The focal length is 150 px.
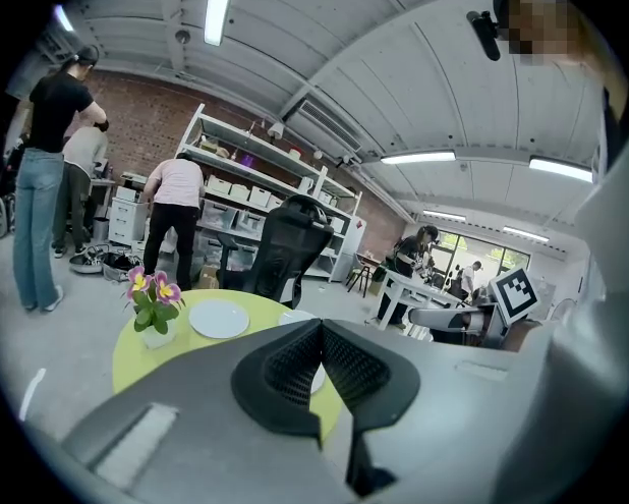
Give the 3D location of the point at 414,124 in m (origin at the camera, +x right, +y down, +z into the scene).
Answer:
(1.411, -1.803, 1.535)

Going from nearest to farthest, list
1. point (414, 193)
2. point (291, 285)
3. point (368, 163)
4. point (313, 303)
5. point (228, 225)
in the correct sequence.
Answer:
1. point (291, 285)
2. point (228, 225)
3. point (313, 303)
4. point (368, 163)
5. point (414, 193)

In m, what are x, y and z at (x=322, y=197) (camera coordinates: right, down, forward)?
(0.123, -0.908, 2.440)

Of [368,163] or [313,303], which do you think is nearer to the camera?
[313,303]

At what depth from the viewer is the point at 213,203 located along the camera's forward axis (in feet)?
5.150

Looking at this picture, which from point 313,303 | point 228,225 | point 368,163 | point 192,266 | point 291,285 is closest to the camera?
point 291,285

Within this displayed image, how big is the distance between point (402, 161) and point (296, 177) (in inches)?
73.54

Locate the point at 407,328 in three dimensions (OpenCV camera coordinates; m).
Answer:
(1.412, 1.183, 2.000)

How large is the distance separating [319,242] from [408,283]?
1.013 m

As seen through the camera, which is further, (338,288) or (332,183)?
(338,288)

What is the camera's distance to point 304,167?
216.1 cm

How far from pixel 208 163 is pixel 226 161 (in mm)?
618

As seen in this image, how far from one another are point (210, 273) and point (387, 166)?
381.0cm

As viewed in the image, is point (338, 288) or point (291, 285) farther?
point (338, 288)

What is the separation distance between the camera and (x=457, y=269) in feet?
13.118

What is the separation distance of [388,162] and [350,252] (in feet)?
6.241

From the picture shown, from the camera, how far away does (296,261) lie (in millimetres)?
975

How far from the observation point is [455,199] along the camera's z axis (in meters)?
2.858

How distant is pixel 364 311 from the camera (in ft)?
7.433

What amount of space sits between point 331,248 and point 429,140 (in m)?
2.569

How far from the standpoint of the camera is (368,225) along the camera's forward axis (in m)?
4.193

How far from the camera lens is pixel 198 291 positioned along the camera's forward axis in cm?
41.3

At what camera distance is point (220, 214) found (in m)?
1.694
